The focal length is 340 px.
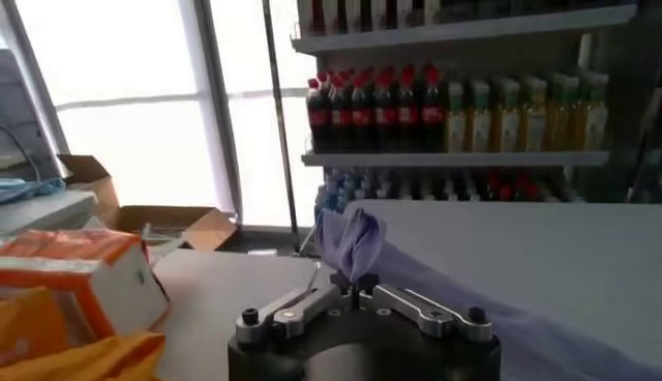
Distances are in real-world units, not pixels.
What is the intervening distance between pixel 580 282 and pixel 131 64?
2238mm

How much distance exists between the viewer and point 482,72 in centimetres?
117.3

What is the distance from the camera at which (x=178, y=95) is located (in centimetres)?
191.5

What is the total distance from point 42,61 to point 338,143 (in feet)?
6.826

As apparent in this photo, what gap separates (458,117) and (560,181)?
456mm

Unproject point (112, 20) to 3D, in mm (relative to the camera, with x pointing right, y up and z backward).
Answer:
(-1187, 952, -1831)

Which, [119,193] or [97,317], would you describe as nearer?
[97,317]

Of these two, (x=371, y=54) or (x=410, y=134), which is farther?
(x=371, y=54)

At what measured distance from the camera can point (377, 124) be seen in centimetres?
107.5

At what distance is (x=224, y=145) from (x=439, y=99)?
129.7cm

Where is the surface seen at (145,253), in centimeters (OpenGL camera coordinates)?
(-17.9, -5.5, -32.6)

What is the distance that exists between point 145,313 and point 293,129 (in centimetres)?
151.1

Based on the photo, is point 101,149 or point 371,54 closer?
point 371,54

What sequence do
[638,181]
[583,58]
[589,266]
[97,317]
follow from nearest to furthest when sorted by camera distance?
[97,317] < [589,266] < [638,181] < [583,58]

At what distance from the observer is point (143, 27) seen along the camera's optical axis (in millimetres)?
1809

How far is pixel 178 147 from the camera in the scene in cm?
204.3

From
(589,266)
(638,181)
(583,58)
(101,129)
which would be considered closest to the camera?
(589,266)

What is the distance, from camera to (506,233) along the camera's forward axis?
45.5 cm

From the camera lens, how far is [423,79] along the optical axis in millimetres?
1031

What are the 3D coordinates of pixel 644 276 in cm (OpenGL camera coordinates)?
(32.9, -8.4, -35.5)

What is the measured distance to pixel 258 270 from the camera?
1.389 feet

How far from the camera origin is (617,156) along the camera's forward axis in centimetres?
91.0

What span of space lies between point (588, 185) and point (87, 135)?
2.649 meters
